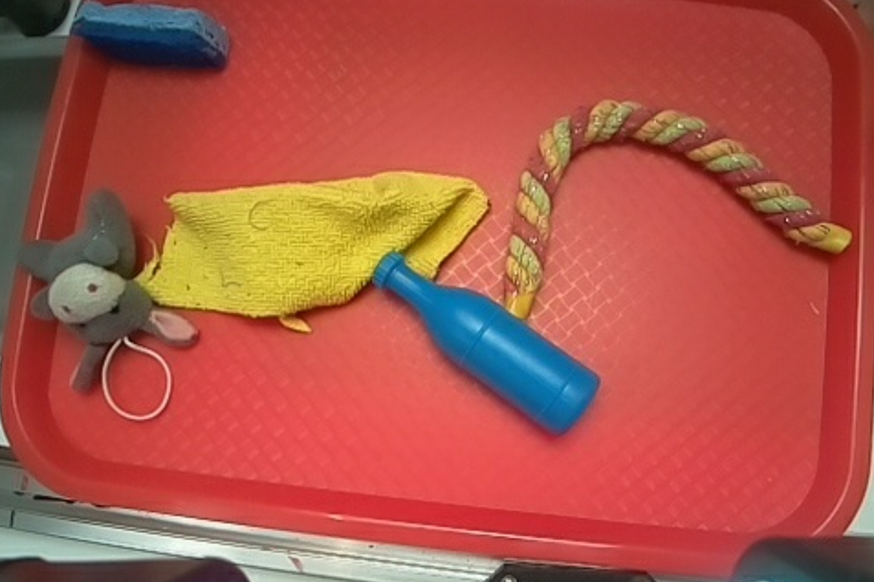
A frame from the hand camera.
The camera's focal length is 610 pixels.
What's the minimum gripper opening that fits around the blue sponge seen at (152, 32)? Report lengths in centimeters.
I'd put it at 3.1 centimeters.
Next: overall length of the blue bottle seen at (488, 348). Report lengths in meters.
I make the blue bottle seen at (488, 348) about 0.114 meters.
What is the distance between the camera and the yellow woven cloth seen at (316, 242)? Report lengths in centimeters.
Roughly 27.3 centimeters from the viewpoint.
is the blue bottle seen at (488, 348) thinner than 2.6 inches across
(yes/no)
yes
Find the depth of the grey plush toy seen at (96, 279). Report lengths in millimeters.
It's 269 millimeters away.
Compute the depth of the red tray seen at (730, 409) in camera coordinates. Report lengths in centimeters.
28.5 centimeters, roughly.
